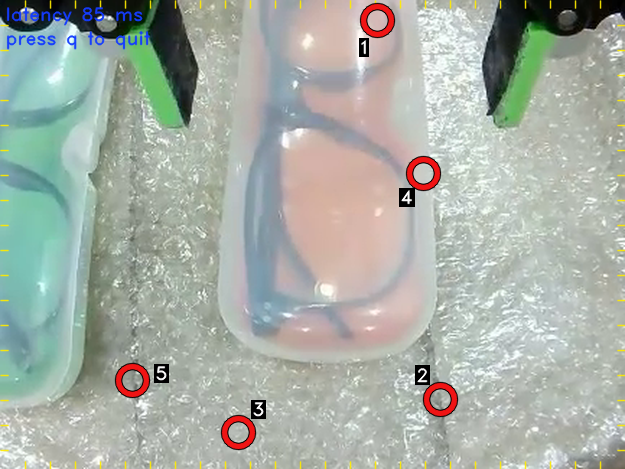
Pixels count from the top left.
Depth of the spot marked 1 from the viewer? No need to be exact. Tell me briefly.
It's 18 centimeters away.
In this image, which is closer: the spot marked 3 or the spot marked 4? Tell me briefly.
The nearer one is the spot marked 3.
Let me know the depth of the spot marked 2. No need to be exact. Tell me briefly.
15 centimeters, roughly.
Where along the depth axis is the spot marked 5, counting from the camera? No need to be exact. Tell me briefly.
Its depth is about 15 centimeters.
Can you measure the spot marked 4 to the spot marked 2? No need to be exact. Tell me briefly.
I'd say 7 centimeters.
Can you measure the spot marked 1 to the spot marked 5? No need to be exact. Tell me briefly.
Around 15 centimeters.
